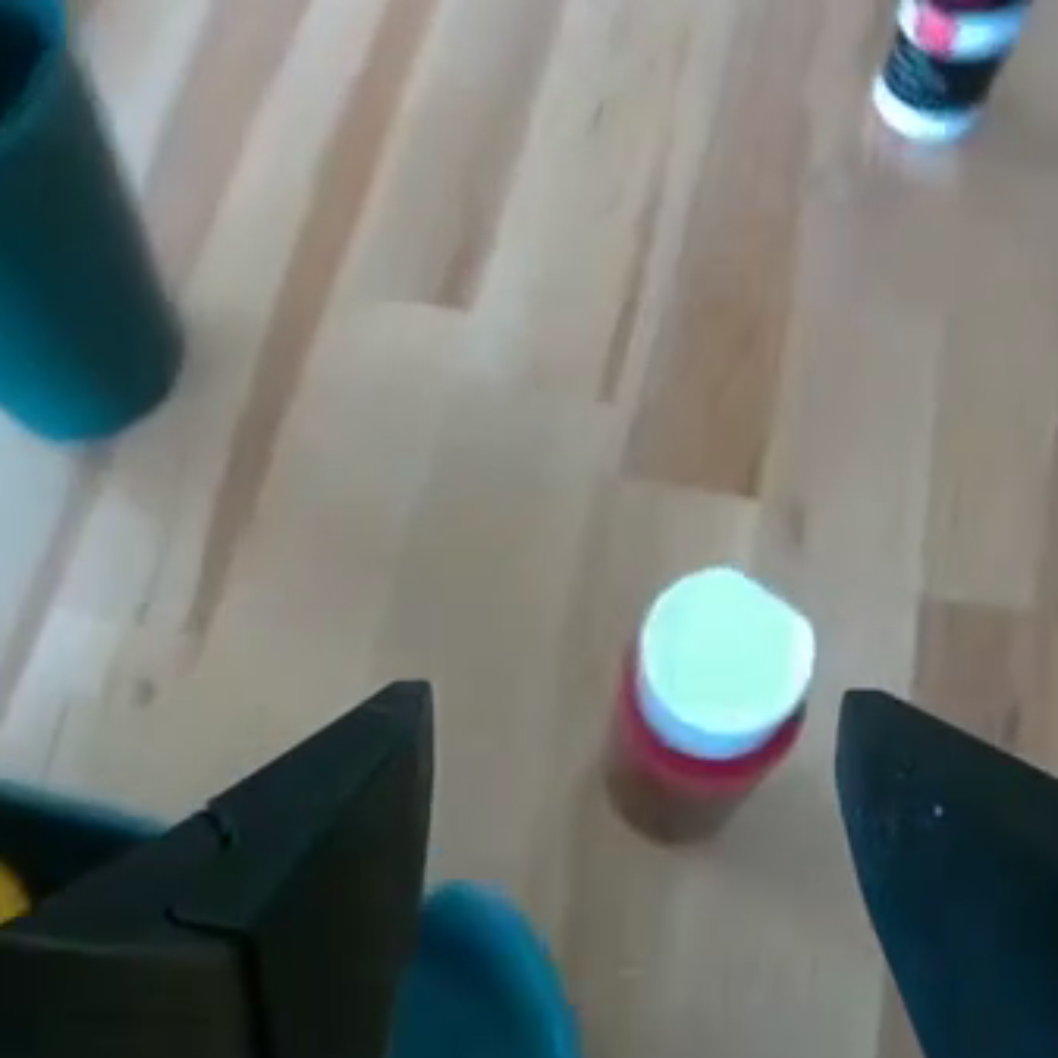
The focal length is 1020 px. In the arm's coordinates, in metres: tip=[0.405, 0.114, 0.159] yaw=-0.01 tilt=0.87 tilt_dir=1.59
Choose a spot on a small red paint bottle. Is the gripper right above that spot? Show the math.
Small red paint bottle: at (711, 720)
Where the gripper would land: (625, 961)
Offset right in the image ≈ 0.012 m
Offset up in the image ≈ 0.019 m
Image right, in the arm's axes = (cos(yaw), sin(yaw)) = (cos(-0.01), sin(-0.01)) = (1.000, -0.010)
Image up, in the arm's axes = (-sin(yaw), cos(yaw)) = (0.010, 1.000)
Move = offset right × image right + offset up × image up = 0.012 × (1.000, -0.010) + 0.019 × (0.010, 1.000) = (0.012, 0.019) m
Goal = tip + move = (0.405, 0.114) + (0.012, 0.019) = (0.417, 0.133) m
Length of the move = √(0.012² + 0.019²) = 0.022 m
Lined up (within 0.02 m)? 0.022 ≥ 0.02, so no
